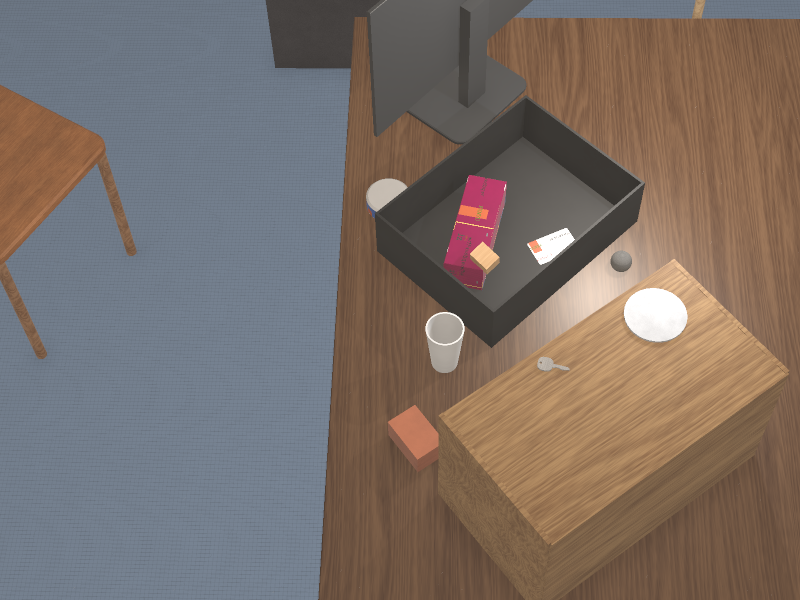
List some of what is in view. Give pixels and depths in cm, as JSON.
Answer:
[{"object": "coaster", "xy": [655, 315], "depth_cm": 219.9}, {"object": "card", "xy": [550, 245], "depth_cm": 261.8}]

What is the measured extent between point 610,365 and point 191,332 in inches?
67.91

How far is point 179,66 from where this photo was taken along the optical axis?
13.615 ft

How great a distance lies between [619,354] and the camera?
2.166 meters

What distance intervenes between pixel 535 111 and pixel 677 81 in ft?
1.177

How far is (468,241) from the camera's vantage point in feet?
8.358

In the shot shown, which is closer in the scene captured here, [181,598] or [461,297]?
[461,297]

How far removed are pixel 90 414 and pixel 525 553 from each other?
5.620 ft

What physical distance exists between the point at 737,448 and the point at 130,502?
1661mm

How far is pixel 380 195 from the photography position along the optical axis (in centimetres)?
265.1

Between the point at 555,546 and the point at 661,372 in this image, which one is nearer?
the point at 555,546

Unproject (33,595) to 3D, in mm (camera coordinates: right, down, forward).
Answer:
(-860, 694, 3259)

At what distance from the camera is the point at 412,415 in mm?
2377

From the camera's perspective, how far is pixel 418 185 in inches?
101.11

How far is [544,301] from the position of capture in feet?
8.375

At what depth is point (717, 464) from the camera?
226.4 centimetres

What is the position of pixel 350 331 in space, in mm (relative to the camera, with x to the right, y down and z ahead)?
(-90, 57, 2529)

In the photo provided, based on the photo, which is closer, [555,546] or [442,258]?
[555,546]
